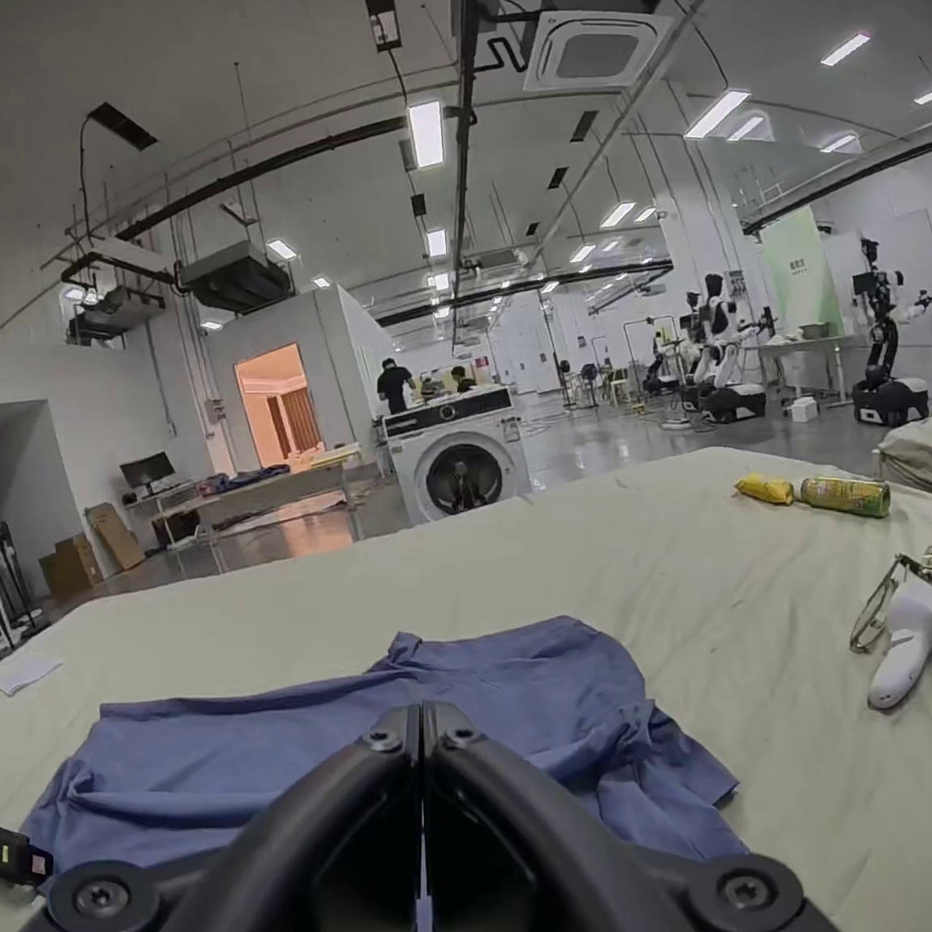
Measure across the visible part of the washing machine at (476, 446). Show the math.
Actual size: about 59.3 cm
Edge pixels: (396, 470), (520, 434)
Apparent size = sqrt((520 - 396)^2 + (470 - 434)^2) = 129 px
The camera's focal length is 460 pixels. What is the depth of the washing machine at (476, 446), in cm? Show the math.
Depth = focal length * actual size / apparent size = 460 * 59.3 / 129 = 211.5 cm
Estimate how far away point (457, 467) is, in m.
2.121
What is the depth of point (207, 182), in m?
5.212
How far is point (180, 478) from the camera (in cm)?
631.5
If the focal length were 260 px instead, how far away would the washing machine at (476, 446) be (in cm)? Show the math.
Depth = focal length * actual size / apparent size = 260 * 59.3 / 129 = 119.5 cm
